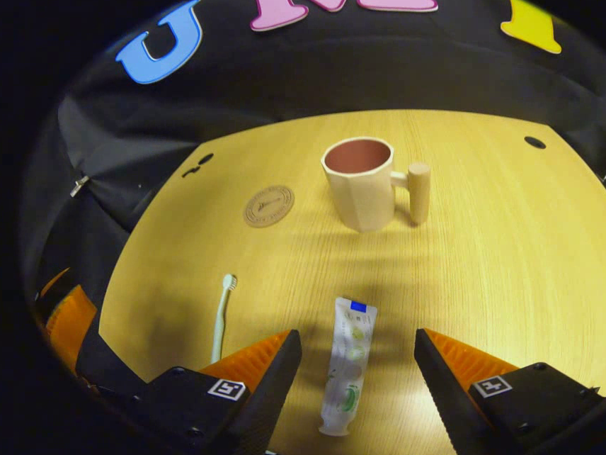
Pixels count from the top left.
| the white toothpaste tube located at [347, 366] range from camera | 17.0 centimeters |
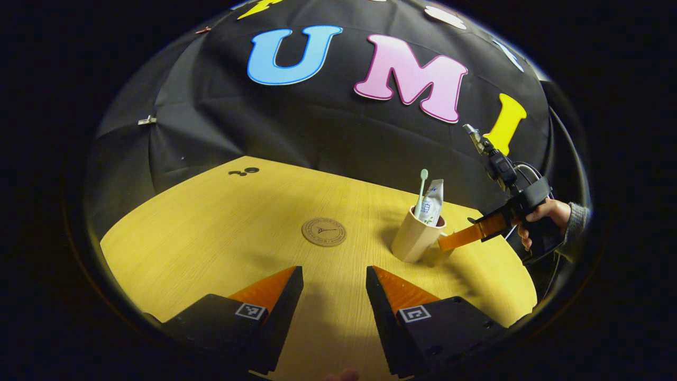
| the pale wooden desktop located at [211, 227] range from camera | 25.2 centimeters |
